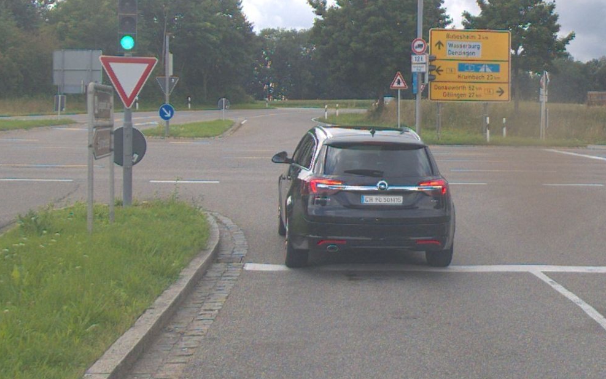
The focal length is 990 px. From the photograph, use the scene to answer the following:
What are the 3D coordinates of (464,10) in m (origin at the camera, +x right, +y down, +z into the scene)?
(9.32, -9.88, 56.47)

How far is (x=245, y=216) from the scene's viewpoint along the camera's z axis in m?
15.8

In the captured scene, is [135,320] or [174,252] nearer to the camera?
[135,320]

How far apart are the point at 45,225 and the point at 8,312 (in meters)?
4.66

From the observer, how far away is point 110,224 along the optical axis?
13024 millimetres

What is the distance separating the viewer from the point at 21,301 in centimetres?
756

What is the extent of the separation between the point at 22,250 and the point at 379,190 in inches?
130

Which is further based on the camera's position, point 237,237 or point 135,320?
point 237,237

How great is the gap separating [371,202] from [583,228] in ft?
19.2

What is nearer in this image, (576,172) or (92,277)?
(92,277)

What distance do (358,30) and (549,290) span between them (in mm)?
60454

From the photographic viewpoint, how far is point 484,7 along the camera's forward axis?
2191 inches

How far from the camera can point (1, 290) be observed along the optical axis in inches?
310

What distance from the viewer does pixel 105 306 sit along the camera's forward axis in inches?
292

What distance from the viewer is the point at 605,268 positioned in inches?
429

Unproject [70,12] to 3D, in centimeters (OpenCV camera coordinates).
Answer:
(-1764, -1293, 7772)

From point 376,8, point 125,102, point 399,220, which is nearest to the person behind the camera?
point 399,220

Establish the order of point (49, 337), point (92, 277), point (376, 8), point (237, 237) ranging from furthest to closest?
point (376, 8) → point (237, 237) → point (92, 277) → point (49, 337)

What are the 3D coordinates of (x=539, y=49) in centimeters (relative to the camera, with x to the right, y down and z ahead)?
(1343, -758, 5510)

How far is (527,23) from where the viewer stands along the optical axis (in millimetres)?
54804

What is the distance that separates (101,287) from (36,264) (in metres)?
0.87

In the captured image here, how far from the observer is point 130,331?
22.7ft

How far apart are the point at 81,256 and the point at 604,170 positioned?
2066 centimetres
